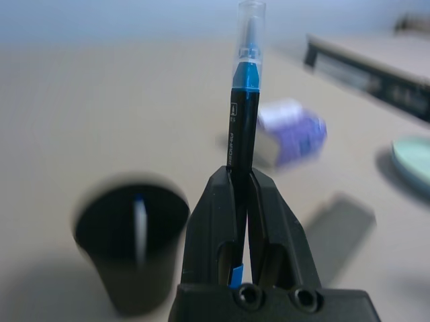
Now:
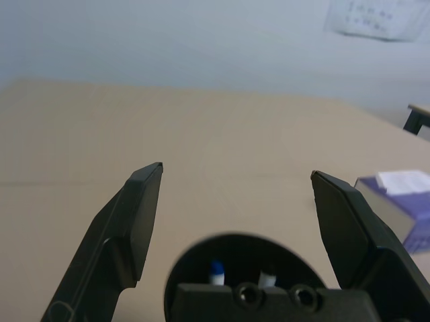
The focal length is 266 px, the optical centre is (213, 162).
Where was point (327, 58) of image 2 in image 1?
out of view
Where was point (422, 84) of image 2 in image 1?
[317, 18]
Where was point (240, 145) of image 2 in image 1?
[152, 103]
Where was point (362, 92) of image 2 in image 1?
[267, 31]
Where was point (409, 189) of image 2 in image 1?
[281, 123]
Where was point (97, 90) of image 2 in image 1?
out of view
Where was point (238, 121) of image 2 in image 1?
[149, 78]
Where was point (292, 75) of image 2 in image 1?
[199, 20]
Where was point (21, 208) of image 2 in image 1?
out of view
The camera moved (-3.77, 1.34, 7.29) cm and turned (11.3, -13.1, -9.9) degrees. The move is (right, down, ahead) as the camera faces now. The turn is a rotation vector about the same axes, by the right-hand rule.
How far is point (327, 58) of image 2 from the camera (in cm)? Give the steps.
In image 1: out of view, so can't triangulate
Depth by eye ≈ 105.8 cm
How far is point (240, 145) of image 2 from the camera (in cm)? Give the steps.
In image 1: (152, 103)
Lens distortion: small
Without the rotation = (152, 103) rotated by (-11.3, 13.1, 9.9) degrees = (221, 153)
Parallax in x = 221 - 240 = -19 px
Pixels from centre = 221 - 213 = 8 px
Depth = (focal length × move right - pixels from centre × move ahead) / parallax = (266 × (-3.77) - 8 × 7.29) / (-19) = (-1002.82 - 58.32) / (-19) = -1061.14 / (-19) = 55.8 cm
